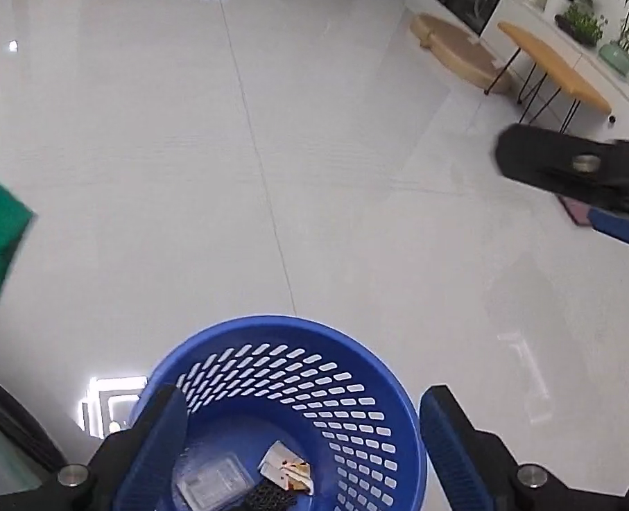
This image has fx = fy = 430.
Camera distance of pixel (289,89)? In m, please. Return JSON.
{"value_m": 1.10}
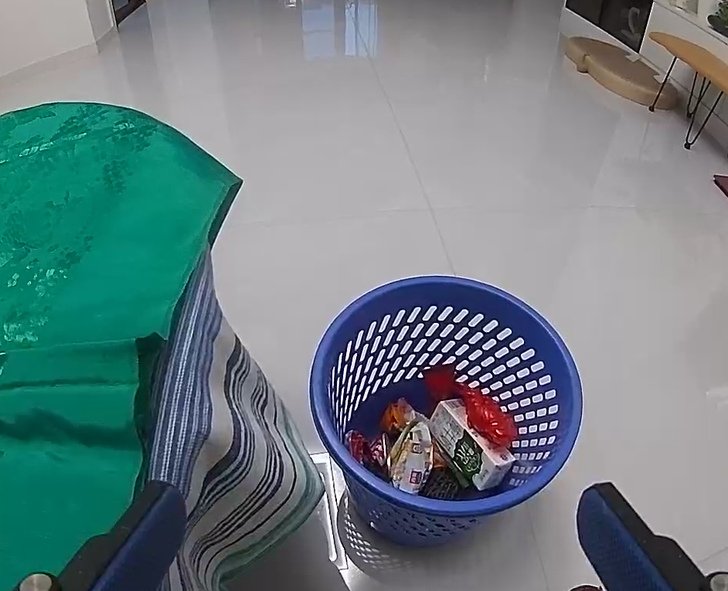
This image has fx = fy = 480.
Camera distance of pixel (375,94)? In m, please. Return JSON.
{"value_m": 1.36}
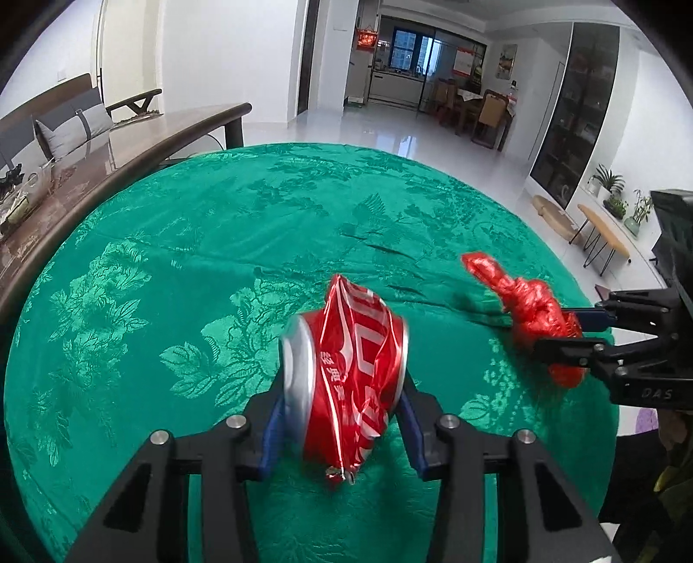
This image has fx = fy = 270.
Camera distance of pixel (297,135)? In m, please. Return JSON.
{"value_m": 1.84}
